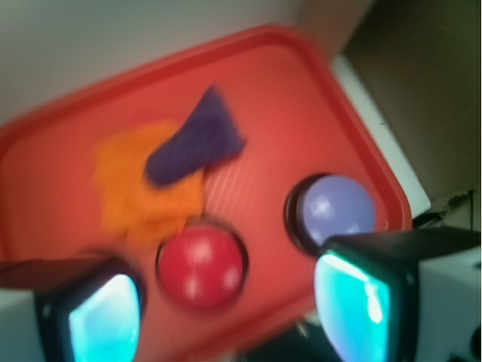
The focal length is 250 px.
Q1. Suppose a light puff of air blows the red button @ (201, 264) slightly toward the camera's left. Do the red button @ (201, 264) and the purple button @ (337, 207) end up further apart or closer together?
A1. Further apart

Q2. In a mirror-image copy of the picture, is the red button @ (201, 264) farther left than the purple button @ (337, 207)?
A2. No

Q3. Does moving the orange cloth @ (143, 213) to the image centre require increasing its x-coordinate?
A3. Yes

